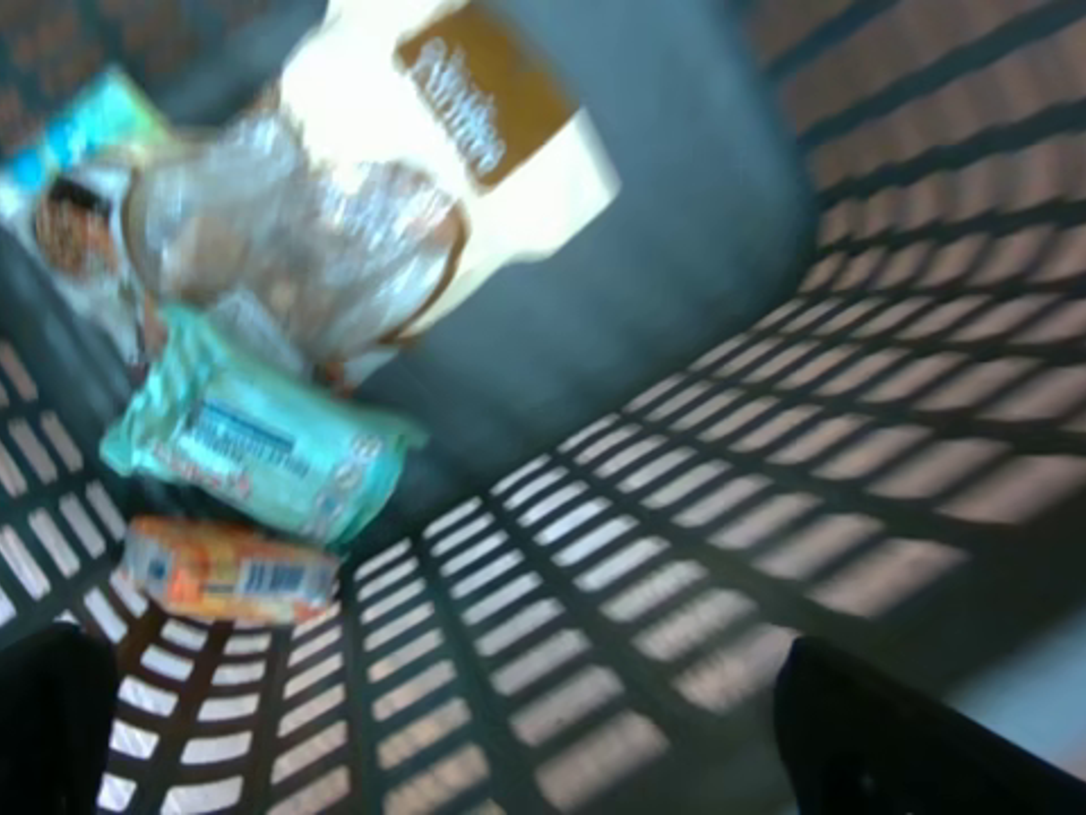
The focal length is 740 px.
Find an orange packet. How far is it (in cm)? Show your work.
Location: (234, 573)
Edges: (122, 560), (335, 586)
Span in the image = sqrt((335 - 122)^2 + (586 - 560)^2) = 215 px
Physical span: about 8.8 cm
Distance = focal length * physical span / span in the image = 740 * 8.8 / 215 = 30.3 cm
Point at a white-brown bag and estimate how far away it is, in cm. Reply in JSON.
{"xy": [435, 159], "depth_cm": 30.8}
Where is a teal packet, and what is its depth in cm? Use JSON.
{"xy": [256, 442], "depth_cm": 30.9}
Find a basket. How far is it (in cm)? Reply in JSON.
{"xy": [888, 297], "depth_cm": 28.7}
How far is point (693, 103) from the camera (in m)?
0.354
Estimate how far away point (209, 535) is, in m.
0.305
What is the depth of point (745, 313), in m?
0.362
